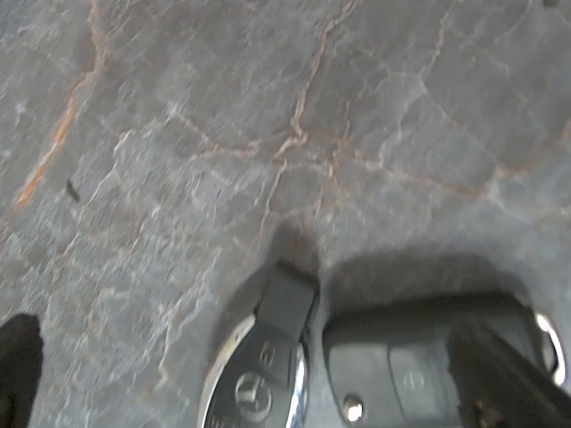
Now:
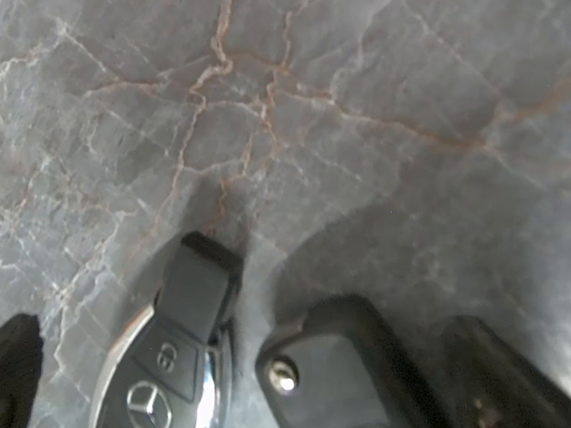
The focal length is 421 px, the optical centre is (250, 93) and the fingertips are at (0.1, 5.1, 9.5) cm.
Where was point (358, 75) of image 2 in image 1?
[399, 145]
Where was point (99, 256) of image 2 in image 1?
[200, 283]
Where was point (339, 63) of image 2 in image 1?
[385, 137]
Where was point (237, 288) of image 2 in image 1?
[318, 300]
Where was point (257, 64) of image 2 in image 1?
[325, 137]
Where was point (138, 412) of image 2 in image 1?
[244, 400]
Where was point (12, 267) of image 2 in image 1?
[124, 295]
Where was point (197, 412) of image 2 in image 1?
[291, 397]
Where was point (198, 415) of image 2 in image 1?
[292, 398]
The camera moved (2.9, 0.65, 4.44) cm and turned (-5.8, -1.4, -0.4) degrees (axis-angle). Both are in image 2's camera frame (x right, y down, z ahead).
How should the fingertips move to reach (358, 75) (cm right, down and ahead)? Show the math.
In image 1: (399, 145)
Lens distortion: small
Corrected for the turn = (399, 145) rotated by (5.8, 1.4, 0.4) degrees = (409, 103)
Shift in x = 409 - 358 = 51 px
Pixels from centre = 409 - 250 = 159 px
Depth = (focal length · move right - pixels from centre · move ahead) / shift = (421 · 2.9 - 159 · 4.44) / 51 = (1220.9 - 705.96) / 51 = 514.94 / 51 = 10.1 cm
Right of the camera = (x - centre x) · depth / focal length = (358 - 250) · 10.1 / 421 = 2.6 cm
Down from the camera = (y - centre y) · depth / focal length = (75 - 93) · 10.1 / 421 = -0.4 cm
From the fingertips = (right, down, depth) - fingertips = (2.6, -0.4, 10.1) - (0.1, 5.1, 9.5) = (2.5, -5.5, 0.6) cm
Between the fingers? no
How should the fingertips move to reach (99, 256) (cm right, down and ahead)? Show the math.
In image 1: (200, 283)
Lens distortion: small
Corrected for the turn = (200, 283) rotated by (5.8, 1.4, 0.4) degrees = (211, 233)
Shift in x = 211 - 99 = 112 px
Pixels from centre = 211 - 250 = -39 px
Depth = (focal length · move right - pixels from centre · move ahead) / shift = (421 · 2.9 - (-39) · 4.44) / 112 = (1220.9 - (-173.16)) / 112 = 1394.06 / 112 = 12.4 cm
Right of the camera ≈ -4.4 cm
Down from the camera ≈ 4.5 cm
From the fingertips = (right, down, depth) - fingertips = (-4.4, 4.5, 12.4) - (0.1, 5.1, 9.5) = (-4.5, -0.6, 2.9) cm
Between the fingers? no
